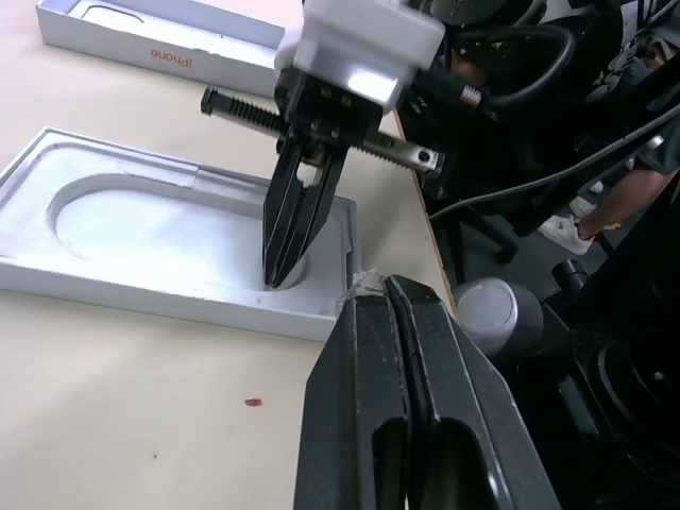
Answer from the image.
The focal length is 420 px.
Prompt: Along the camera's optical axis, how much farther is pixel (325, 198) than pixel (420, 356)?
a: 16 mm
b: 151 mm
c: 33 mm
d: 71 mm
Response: b

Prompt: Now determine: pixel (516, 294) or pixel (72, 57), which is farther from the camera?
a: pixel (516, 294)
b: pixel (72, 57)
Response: a

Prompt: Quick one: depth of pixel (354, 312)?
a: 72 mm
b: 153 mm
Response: a

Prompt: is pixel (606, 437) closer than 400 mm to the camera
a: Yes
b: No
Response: a

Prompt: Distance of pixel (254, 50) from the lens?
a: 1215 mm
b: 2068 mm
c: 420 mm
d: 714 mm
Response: c

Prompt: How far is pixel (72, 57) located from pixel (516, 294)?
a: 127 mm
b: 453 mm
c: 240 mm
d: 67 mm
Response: b

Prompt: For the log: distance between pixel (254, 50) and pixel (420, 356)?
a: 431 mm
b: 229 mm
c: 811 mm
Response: a

